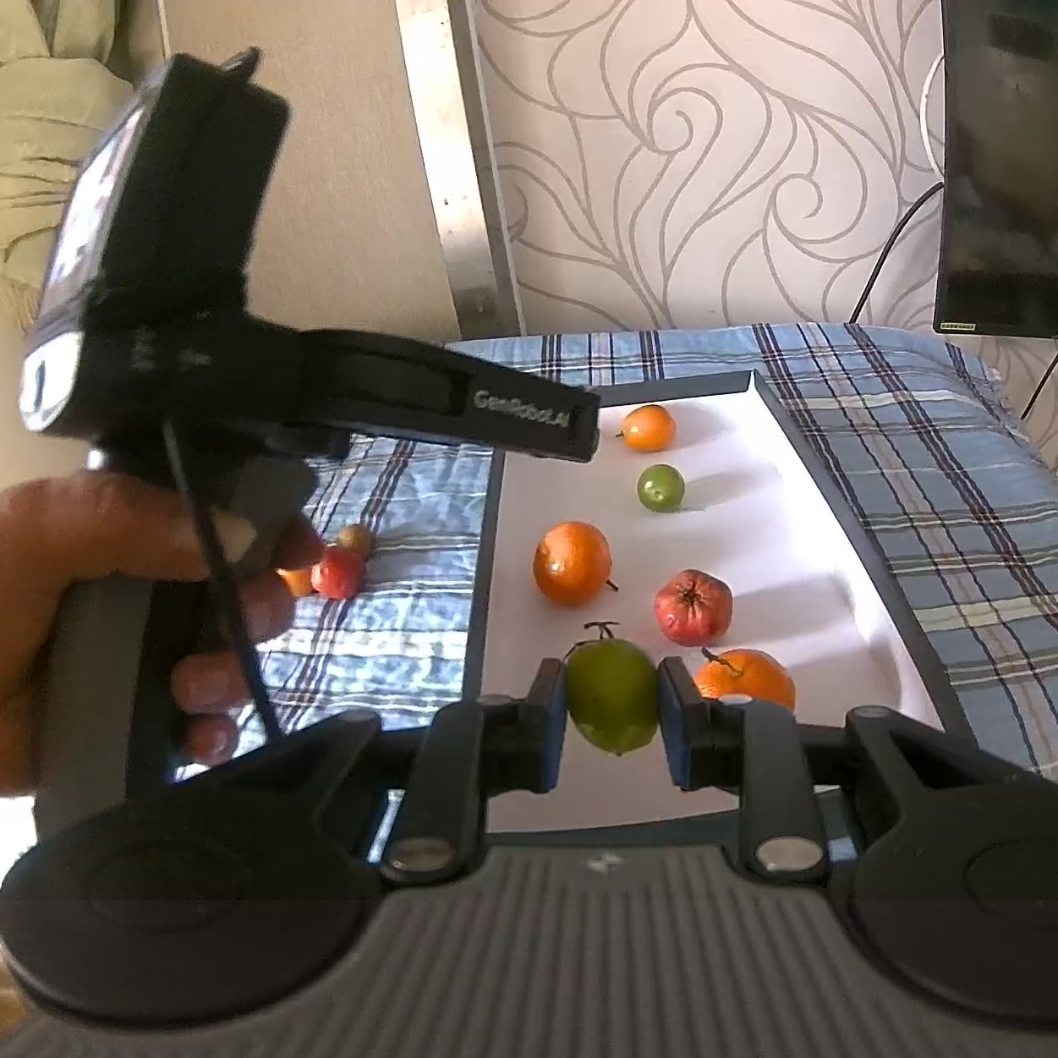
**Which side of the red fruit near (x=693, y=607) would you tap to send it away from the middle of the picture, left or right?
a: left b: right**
a

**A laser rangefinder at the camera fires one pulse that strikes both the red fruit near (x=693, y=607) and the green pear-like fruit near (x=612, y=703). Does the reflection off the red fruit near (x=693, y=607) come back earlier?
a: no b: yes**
a

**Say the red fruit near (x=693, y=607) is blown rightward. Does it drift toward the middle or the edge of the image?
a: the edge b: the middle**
a

